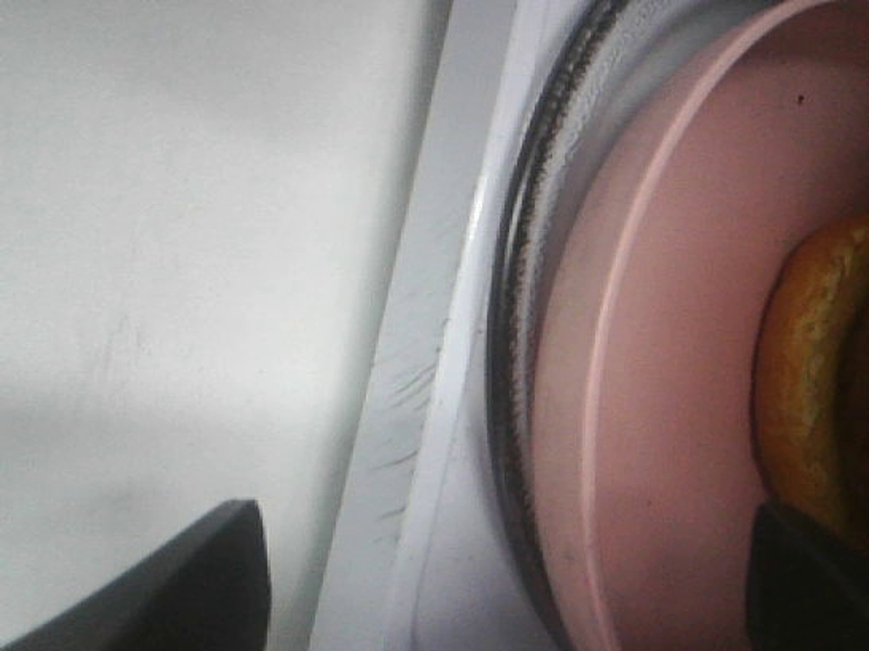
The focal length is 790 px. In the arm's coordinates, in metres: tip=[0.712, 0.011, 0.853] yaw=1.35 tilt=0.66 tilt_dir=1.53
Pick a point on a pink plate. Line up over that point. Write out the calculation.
Pink plate: at (830, 110)
Going straight down, the gripper lands at: (251, 393)
Offset right in the image ≈ 0.156 m
Offset up in the image ≈ 0.071 m
Image right, in the arm's axes = (cos(yaw), sin(yaw)) = (cos(1.35), sin(1.35)) = (0.219, 0.976)
Image up, in the arm's axes = (-sin(yaw), cos(yaw)) = (-0.976, 0.219)
Move = offset right · image right + offset up · image up = 0.156 · (0.219, 0.976) + 0.071 · (-0.976, 0.219) = (-0.035, 0.168) m
Goal = tip + move = (0.712, 0.011) + (-0.035, 0.168) = (0.677, 0.179) m
Distance to move = √((-0.035)² + 0.168²) = 0.172 m
Lined up before the move (within 0.02 m)? 0.172 ≥ 0.02, so no
